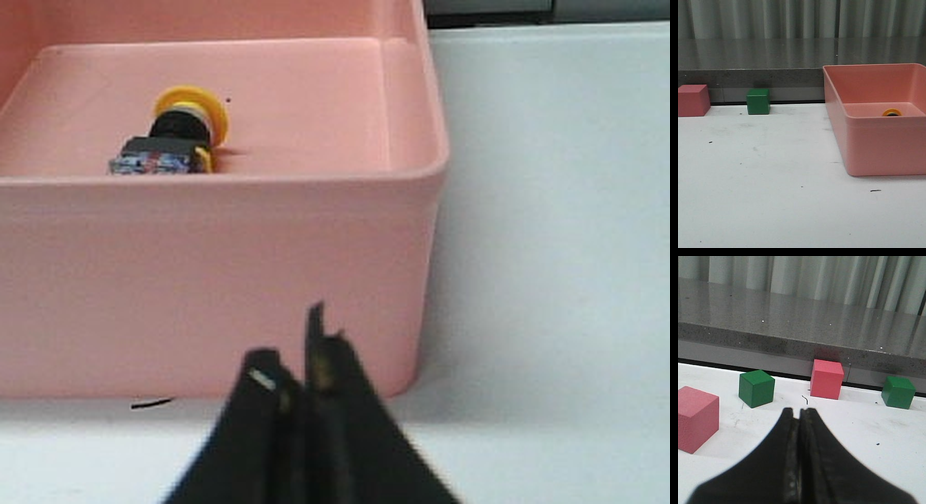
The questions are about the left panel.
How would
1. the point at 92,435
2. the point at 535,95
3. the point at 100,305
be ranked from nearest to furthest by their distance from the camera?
the point at 100,305, the point at 92,435, the point at 535,95

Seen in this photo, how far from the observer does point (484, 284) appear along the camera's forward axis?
0.379 metres

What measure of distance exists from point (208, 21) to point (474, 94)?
17.4 centimetres

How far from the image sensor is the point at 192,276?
28.5 cm

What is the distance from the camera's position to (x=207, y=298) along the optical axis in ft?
0.959

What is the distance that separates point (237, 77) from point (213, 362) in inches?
10.00

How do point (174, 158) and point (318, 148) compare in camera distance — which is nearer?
point (174, 158)

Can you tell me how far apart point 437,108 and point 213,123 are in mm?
185

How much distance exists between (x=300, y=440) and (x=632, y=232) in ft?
1.106

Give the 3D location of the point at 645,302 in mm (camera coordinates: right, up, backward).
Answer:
(123, -19, -370)

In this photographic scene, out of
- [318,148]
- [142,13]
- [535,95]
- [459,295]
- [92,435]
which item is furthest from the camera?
[142,13]

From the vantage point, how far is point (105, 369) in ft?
1.038

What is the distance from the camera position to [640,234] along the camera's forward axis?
0.404 metres

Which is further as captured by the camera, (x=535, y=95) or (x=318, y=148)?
(x=535, y=95)

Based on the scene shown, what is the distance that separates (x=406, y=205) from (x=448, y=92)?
0.852 ft

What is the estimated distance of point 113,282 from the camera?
287 mm

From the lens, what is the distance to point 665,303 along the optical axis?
36.9 cm

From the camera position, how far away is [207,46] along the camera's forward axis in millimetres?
558

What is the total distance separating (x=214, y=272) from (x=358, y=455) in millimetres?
202

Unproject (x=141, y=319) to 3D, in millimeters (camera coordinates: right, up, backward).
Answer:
(-64, -23, -299)

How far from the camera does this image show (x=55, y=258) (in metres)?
0.280

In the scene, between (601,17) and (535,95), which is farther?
(601,17)

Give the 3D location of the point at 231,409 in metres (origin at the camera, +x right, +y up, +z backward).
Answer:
(-0.011, -0.017, -0.096)
